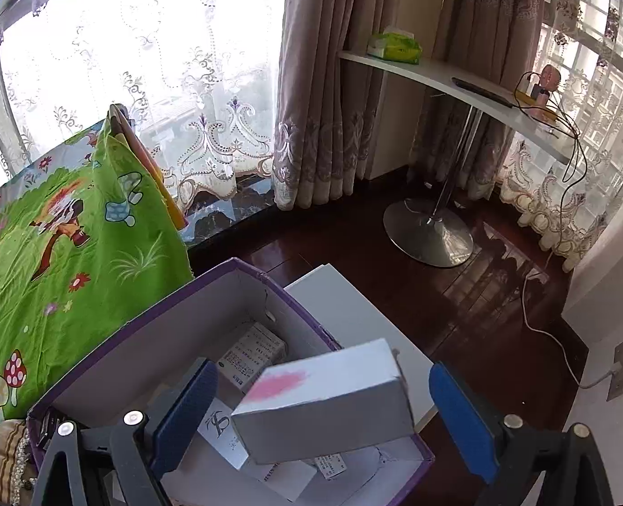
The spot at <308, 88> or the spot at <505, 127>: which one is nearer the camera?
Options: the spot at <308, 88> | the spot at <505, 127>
the spot at <308, 88>
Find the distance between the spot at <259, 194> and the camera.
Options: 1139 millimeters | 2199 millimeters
1139 millimeters
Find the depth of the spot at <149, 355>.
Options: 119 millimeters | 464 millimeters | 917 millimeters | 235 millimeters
235 millimeters
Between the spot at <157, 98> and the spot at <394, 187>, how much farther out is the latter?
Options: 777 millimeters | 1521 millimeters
777 millimeters
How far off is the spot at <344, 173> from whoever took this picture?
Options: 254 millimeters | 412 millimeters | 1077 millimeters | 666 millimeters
1077 millimeters
